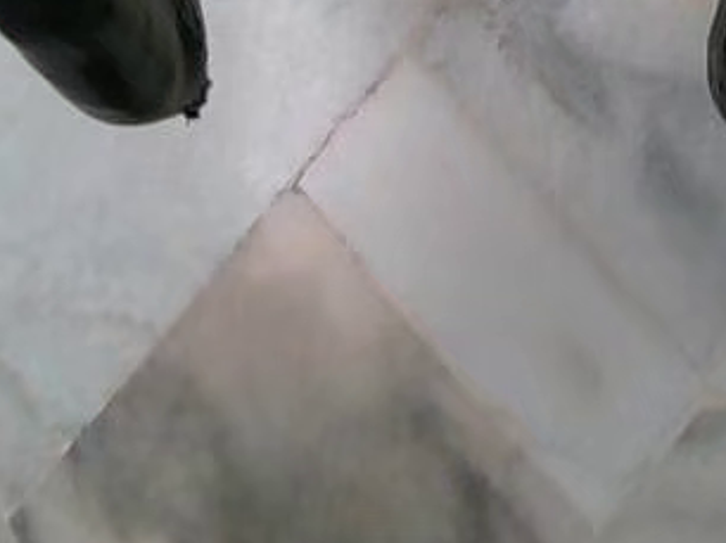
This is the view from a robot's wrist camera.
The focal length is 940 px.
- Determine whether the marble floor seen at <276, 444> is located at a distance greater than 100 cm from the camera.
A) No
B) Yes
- A) No
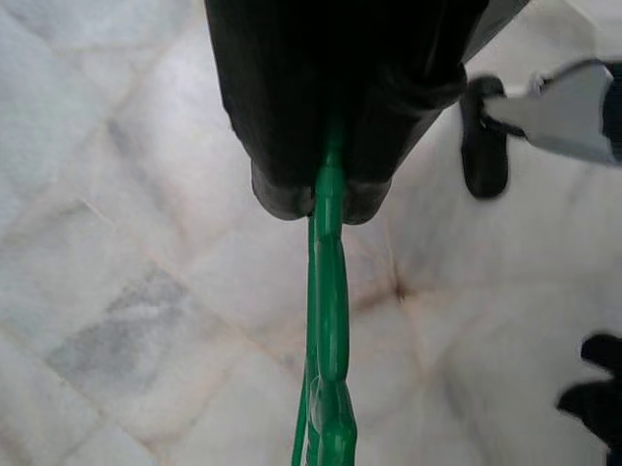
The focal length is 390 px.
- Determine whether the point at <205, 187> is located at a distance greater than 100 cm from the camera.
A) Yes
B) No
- B) No
